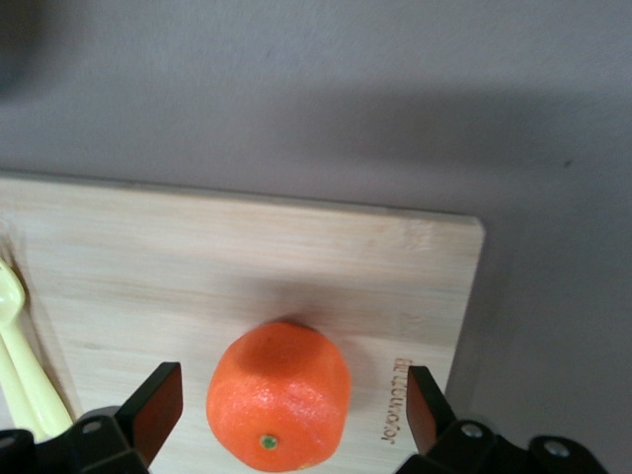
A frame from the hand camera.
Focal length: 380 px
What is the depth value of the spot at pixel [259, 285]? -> The spot at pixel [259, 285] is at a depth of 21.2 centimeters.
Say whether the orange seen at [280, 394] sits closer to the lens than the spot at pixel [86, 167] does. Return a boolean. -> true
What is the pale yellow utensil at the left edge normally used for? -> Eating, serving or stirring food
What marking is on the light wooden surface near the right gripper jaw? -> There is small brown lettering printed or burned into the wood.
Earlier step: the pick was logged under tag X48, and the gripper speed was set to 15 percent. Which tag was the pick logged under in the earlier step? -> The pick was logged under tag X48.
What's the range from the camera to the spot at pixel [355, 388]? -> The z-distance from the camera to the spot at pixel [355, 388] is 23.3 centimeters.
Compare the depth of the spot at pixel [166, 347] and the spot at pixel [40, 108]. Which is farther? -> In this photo, of the spot at pixel [166, 347] and the spot at pixel [40, 108], the more distant one is the spot at pixel [166, 347].
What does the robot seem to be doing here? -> The gripper seems to be reaching to pick up the round fruit between its jaws.
